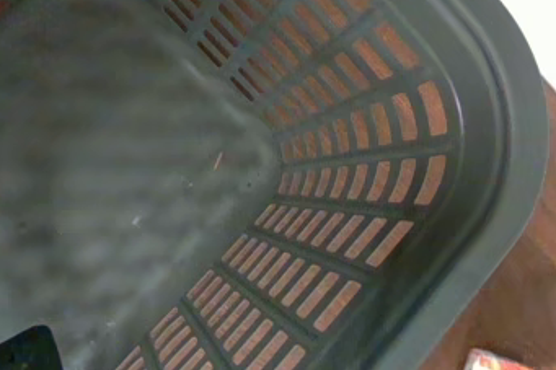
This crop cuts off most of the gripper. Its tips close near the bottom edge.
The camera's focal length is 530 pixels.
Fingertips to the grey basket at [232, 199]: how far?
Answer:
~34.1 centimetres
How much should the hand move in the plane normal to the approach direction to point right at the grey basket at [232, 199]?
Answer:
left 7.6 centimetres, down 14.0 centimetres
